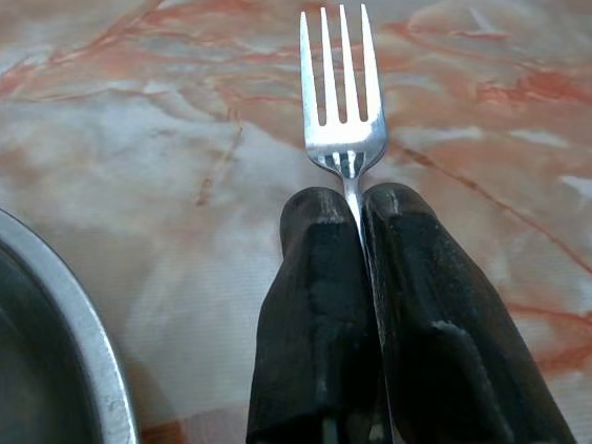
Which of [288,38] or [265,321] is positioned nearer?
[265,321]

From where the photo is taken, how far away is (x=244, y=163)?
15.9 cm

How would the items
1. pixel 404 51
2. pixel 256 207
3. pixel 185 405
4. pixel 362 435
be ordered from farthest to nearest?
pixel 404 51 > pixel 256 207 > pixel 185 405 > pixel 362 435

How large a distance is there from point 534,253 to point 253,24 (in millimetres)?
187

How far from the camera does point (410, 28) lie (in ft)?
0.770

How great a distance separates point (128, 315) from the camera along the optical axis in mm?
118

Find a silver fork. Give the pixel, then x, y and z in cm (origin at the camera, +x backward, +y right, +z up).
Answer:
(344, 138), at (-13.2, 1.5, 2.7)

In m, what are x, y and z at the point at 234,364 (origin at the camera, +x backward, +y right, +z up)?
(-0.110, -0.016, -0.037)

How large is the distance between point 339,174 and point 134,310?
0.238 feet

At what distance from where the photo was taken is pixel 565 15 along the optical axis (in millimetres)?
254

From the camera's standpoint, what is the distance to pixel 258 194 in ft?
0.487

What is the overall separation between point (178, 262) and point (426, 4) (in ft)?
0.746

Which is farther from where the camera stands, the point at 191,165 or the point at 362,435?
the point at 191,165

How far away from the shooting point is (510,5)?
0.260 meters

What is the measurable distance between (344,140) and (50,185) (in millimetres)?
104

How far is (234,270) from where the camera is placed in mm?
128

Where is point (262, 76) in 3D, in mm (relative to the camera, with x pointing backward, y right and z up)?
(-199, -16, 69)

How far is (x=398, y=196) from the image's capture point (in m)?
0.092
